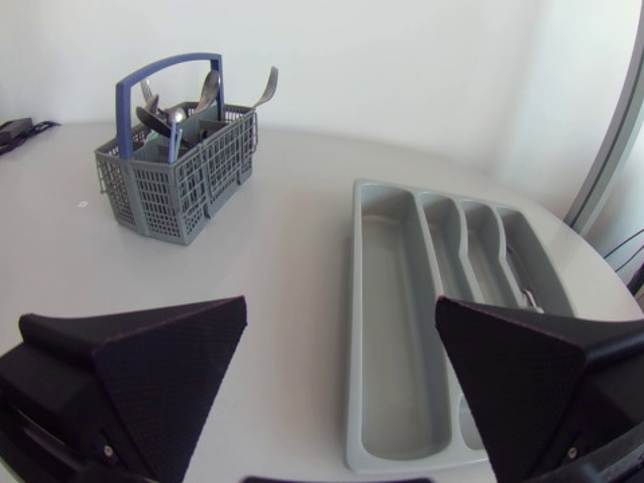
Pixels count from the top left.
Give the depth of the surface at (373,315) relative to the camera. 31.6 centimeters
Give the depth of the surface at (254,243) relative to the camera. 38.6 centimeters
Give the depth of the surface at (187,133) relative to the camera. 40.3 centimeters
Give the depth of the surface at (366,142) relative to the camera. 68.5 centimeters
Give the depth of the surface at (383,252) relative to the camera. 39.4 centimeters
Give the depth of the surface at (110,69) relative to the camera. 59.5 centimeters
